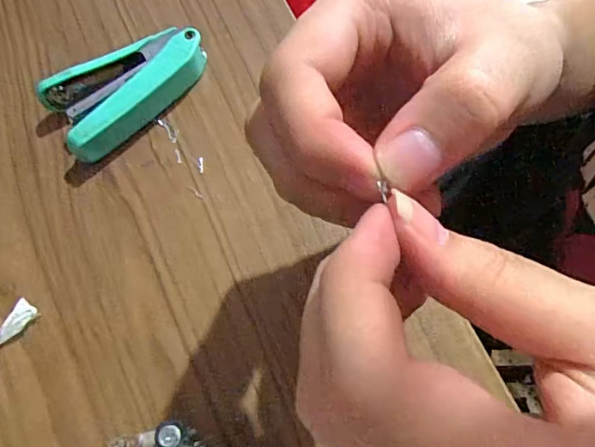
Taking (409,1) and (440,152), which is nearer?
(440,152)

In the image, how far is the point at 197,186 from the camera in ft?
0.837

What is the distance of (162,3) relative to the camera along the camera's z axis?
11.74 inches

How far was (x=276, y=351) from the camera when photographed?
0.225m

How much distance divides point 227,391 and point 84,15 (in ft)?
0.803

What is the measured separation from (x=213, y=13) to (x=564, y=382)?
277 millimetres

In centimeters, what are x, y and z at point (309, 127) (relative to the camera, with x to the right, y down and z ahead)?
(0.3, -2.2, 11.1)

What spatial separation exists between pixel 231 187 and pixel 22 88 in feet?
0.467

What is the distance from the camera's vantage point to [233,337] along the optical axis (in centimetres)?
22.9

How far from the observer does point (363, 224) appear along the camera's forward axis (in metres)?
0.098

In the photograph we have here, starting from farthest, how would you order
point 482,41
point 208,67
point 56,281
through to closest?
1. point 208,67
2. point 56,281
3. point 482,41

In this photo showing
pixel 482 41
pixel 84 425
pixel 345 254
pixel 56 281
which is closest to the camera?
pixel 345 254

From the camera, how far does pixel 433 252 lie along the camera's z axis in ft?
0.326

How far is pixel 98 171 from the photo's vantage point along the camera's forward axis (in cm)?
26.0

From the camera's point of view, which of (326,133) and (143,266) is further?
(143,266)

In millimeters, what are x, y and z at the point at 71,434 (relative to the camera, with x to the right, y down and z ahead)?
(-103, 96, 217)

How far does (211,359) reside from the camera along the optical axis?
225mm

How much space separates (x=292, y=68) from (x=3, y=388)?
0.211 metres

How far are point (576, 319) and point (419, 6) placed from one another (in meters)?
0.092

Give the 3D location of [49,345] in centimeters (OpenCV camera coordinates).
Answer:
(-12.1, 5.9, 23.0)

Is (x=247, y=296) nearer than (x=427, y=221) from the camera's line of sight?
No

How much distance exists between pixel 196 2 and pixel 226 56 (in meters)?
0.046

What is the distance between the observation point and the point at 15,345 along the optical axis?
22.9cm
